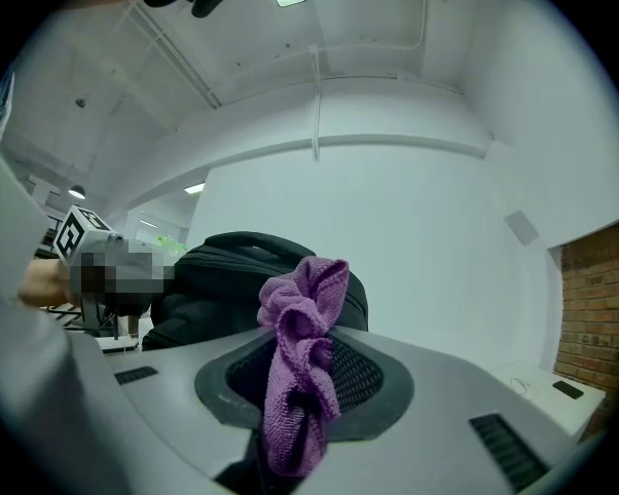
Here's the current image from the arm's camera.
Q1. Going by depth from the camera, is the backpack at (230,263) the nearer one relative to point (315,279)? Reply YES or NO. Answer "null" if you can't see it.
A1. NO

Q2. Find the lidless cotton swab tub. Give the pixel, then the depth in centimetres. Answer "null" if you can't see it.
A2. null

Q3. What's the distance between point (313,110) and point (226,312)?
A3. Around 149.2 cm.

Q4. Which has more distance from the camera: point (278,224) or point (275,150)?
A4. Probably point (275,150).

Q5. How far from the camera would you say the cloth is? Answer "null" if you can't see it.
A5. 7.9 cm, roughly.

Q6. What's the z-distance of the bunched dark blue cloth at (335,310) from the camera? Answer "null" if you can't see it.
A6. null

